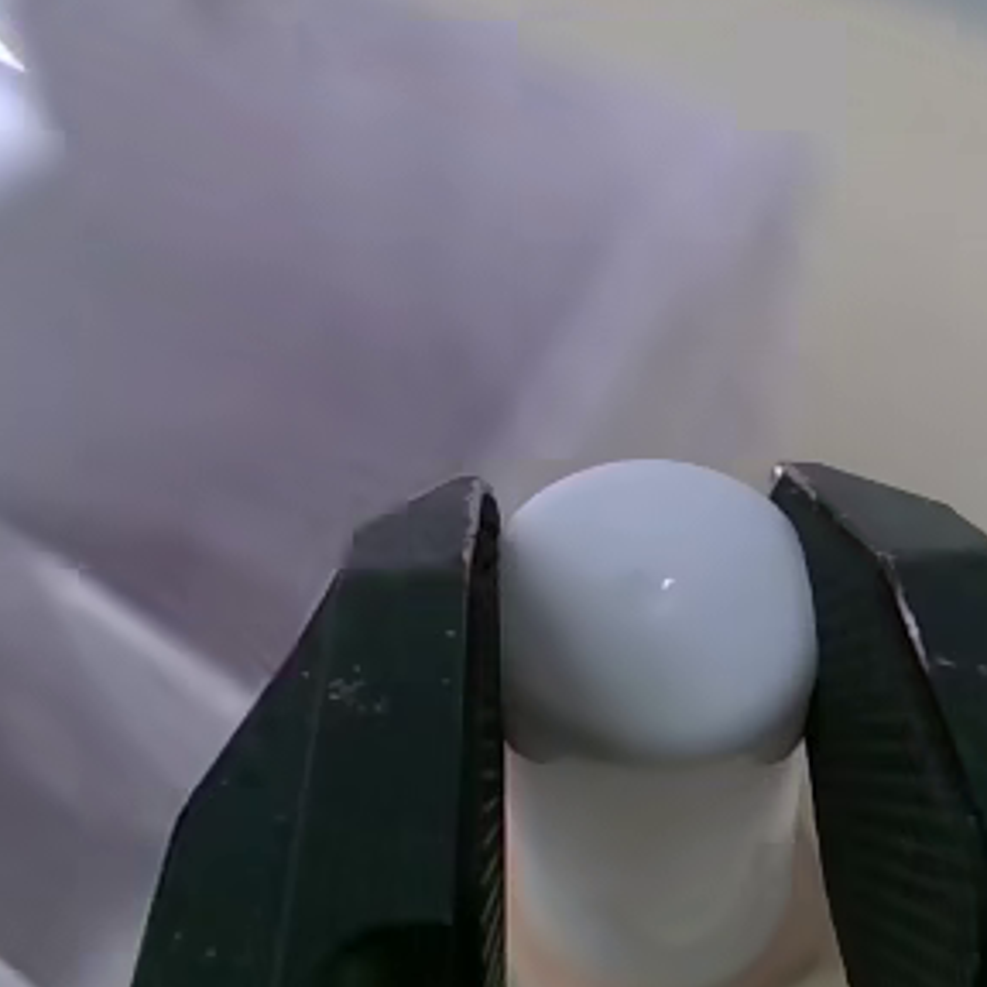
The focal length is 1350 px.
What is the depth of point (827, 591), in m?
0.085
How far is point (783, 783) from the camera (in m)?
0.089
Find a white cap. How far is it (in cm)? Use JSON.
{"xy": [659, 611], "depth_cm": 8.4}
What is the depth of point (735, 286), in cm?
23.8
